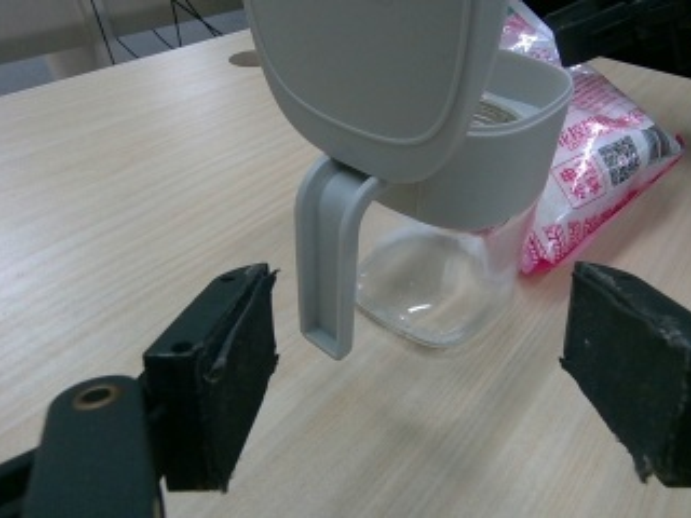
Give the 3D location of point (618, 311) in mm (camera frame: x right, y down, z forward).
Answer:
(48, 9, 79)

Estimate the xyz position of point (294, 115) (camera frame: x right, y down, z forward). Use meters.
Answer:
(-0.015, -0.044, 0.144)

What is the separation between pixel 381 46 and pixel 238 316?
68mm

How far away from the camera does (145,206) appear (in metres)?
0.286

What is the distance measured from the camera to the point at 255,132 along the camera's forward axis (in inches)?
13.98

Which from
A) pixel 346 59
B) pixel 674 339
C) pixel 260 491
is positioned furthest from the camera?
pixel 260 491

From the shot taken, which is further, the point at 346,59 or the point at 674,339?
the point at 346,59

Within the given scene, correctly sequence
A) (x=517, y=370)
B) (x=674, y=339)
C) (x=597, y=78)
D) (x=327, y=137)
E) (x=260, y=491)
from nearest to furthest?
(x=674, y=339)
(x=327, y=137)
(x=260, y=491)
(x=517, y=370)
(x=597, y=78)

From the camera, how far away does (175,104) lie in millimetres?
393

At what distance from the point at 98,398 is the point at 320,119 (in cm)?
9.4

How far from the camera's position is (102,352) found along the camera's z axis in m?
0.206

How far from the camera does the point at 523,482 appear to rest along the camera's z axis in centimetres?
15.7

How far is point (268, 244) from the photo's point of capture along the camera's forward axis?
0.257m

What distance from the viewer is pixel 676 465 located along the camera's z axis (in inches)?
2.67

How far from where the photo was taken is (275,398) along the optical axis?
187 mm

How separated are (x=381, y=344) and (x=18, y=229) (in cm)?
21.2

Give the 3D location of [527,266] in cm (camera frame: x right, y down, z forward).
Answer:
(9.0, 0.4, 22.5)

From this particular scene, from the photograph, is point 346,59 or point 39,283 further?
point 39,283

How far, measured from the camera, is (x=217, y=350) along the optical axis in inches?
2.94

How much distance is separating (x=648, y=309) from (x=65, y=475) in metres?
0.085

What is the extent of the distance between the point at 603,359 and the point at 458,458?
9.6 cm

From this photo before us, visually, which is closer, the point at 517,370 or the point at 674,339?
the point at 674,339

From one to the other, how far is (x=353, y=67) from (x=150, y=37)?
1.740 meters

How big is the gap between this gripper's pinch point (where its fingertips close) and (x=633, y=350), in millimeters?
48

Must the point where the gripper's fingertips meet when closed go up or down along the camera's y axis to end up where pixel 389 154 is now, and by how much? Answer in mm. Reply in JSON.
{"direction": "up", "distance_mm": 35}

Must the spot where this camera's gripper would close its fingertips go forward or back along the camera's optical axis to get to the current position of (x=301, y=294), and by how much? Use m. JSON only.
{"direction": "forward", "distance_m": 0.053}

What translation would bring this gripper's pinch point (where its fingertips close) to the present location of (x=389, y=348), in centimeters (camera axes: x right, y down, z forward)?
(0.0, 3.1, 9.0)
